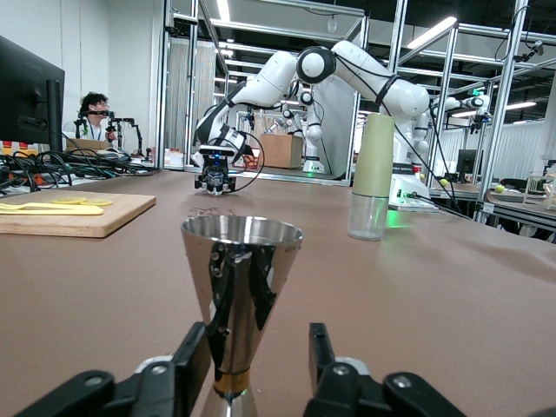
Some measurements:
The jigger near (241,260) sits 7.3 cm from the gripper's fingertips.
